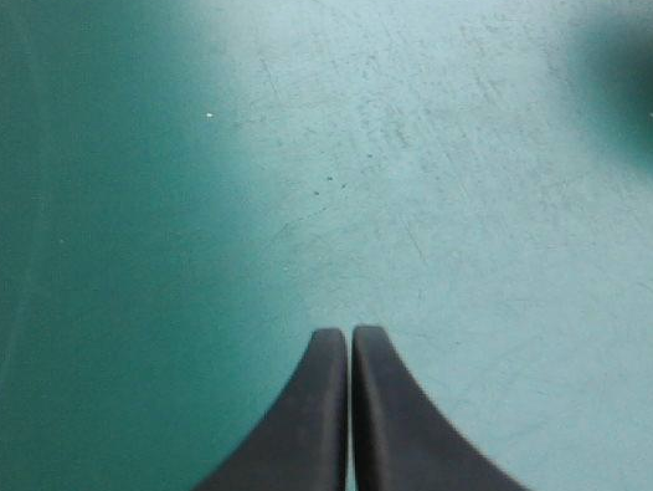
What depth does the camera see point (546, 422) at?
Roughly 28.7 centimetres.
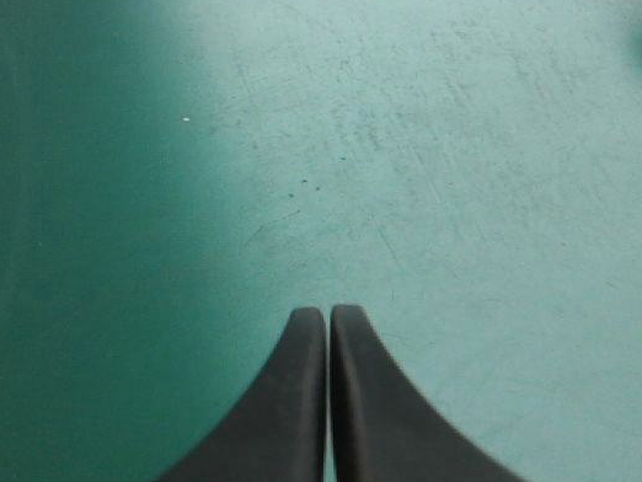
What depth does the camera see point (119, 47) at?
Roughly 46.9 centimetres.
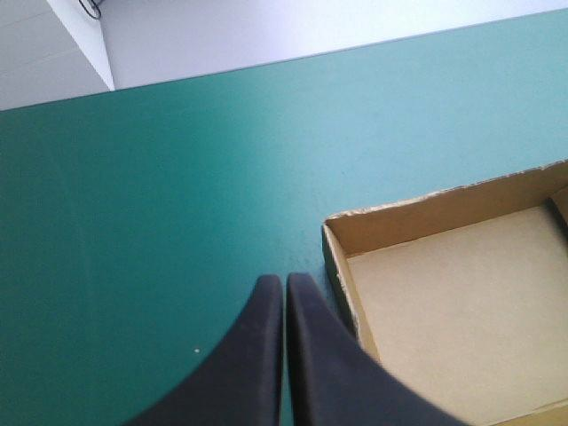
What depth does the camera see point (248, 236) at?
Roughly 50.7 centimetres.
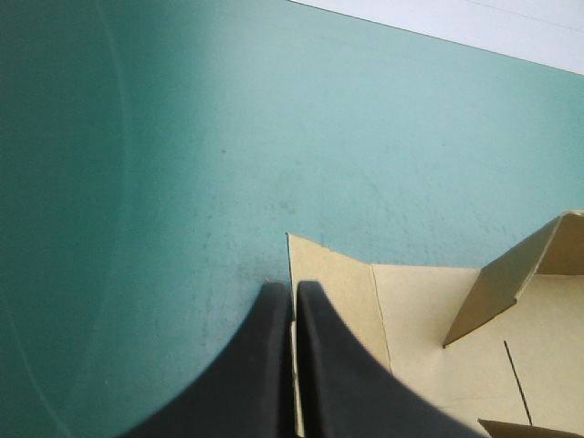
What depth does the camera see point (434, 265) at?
Roughly 40.3 centimetres.
